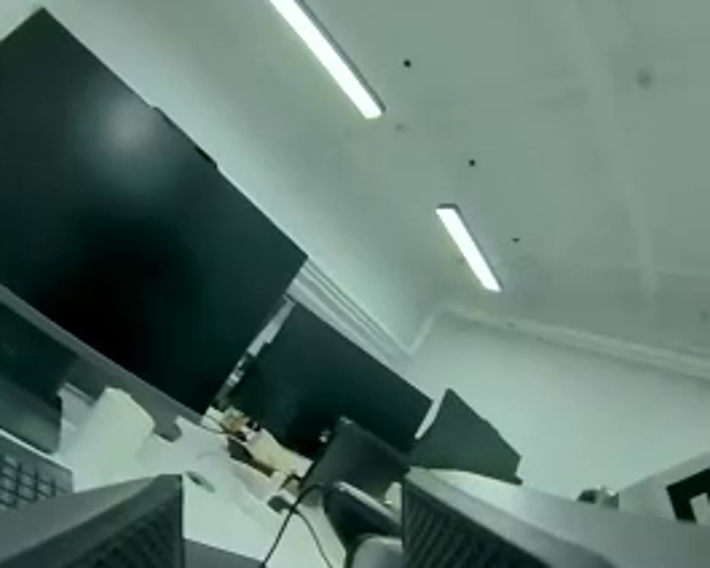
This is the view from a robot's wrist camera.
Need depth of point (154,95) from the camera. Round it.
Looks like 10 feet.
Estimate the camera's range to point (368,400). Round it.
The camera is 4 feet from point (368,400).
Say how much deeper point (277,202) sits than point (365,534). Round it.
12 feet farther.
